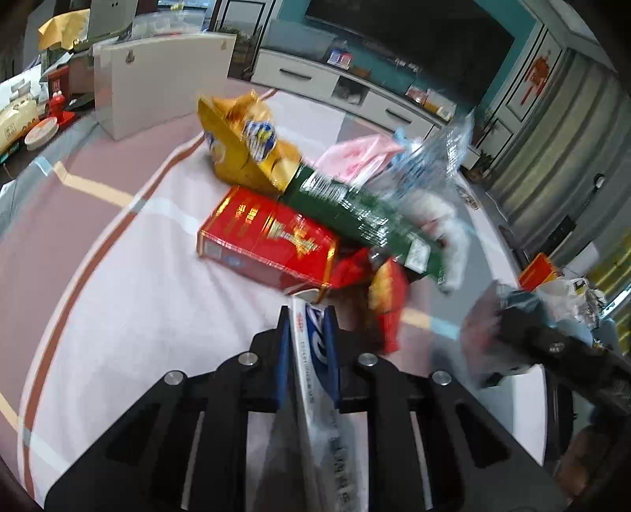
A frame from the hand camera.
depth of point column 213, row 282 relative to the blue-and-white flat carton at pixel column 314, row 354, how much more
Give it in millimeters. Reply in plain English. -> The distance from the camera to point column 213, row 282 exceeds that to the blue-and-white flat carton at pixel column 314, row 354 by 54 mm.
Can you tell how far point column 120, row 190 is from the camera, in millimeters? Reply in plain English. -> The distance between the lens and point column 120, row 190 is 168 mm.
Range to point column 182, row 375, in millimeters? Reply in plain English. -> Relative to the camera, point column 182, row 375 sits at a depth of 66 mm.
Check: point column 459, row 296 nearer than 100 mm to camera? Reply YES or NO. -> NO
